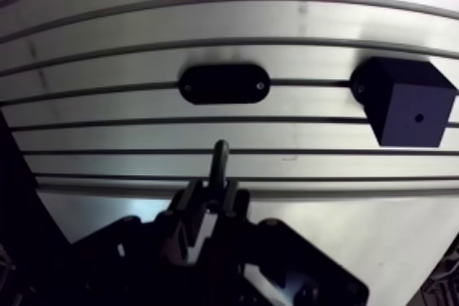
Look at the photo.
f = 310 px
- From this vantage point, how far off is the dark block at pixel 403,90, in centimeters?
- Somewhere near 27 centimeters.
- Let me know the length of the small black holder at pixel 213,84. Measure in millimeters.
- Maybe 103 millimeters.
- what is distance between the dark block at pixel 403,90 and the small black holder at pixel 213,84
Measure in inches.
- Close to 8 inches.
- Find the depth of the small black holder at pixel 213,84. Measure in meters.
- Roughly 0.33 meters from the viewpoint.
